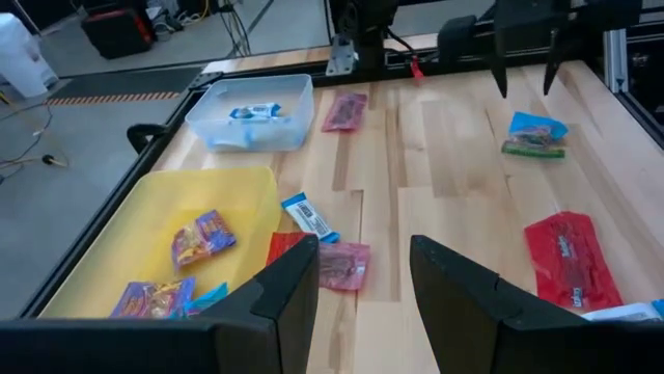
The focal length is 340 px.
* **the red packet at (x=575, y=279) - width:** 6.8 cm.
* **the red packet at (x=575, y=279) observed depth:** 30.4 cm.
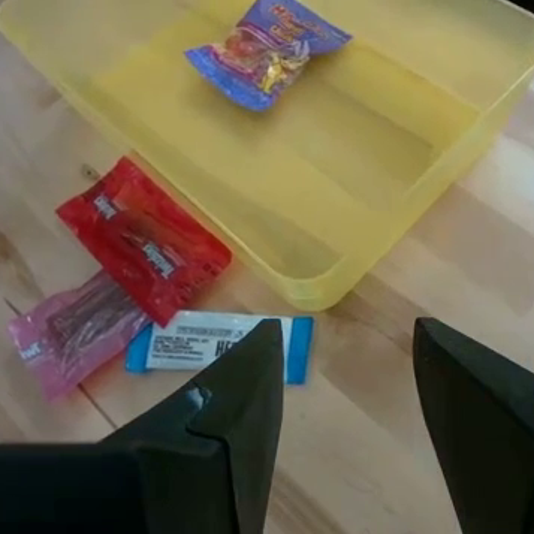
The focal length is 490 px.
* **the pink packet at (x=80, y=329) - width:** 5.9 cm.
* **the red packet at (x=159, y=252) observed depth:** 25.8 cm.
